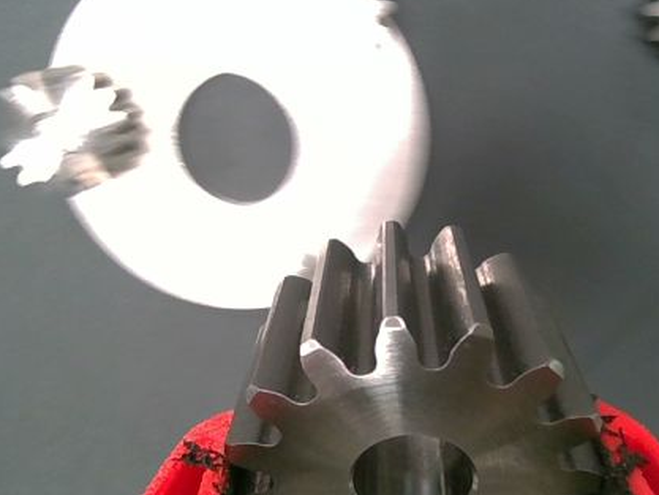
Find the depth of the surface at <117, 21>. ~0.215 m
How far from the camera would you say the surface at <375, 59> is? ~0.215 m
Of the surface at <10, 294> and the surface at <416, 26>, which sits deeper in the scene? The surface at <10, 294>
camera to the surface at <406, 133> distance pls ~0.222 m
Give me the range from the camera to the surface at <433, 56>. ~0.217 m
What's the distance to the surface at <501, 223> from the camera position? ~0.238 m
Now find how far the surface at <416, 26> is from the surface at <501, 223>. ~0.082 m
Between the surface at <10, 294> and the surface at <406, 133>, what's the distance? ~0.181 m
